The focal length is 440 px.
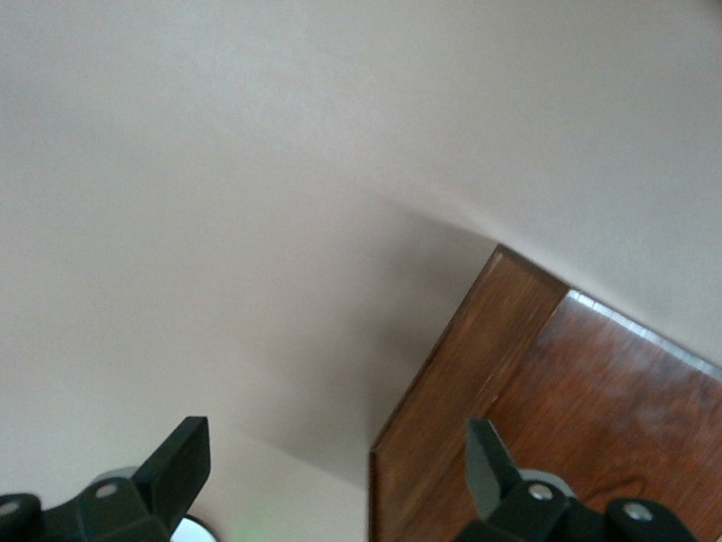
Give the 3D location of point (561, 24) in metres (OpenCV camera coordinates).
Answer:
(0.224, -0.287, 0.494)

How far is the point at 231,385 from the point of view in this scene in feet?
1.997

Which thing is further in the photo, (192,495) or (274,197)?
(274,197)

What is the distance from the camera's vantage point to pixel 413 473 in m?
0.450

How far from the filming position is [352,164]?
535 mm

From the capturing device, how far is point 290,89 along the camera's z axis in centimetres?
51.6

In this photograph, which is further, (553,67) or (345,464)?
(345,464)

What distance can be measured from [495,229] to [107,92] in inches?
19.75

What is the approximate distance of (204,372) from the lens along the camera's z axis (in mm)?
605

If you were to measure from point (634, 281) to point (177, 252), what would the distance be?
593 mm

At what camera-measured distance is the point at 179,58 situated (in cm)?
51.0

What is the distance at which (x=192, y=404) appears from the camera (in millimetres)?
617

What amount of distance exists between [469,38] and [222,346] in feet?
1.618

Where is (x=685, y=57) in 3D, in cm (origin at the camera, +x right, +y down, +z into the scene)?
(36.9, -25.2, 49.9)

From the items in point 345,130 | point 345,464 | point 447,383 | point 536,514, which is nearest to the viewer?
point 536,514

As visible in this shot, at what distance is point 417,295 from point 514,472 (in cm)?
45.9

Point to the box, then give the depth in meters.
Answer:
[530,429], 0.379 meters

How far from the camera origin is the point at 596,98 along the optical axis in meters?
0.511
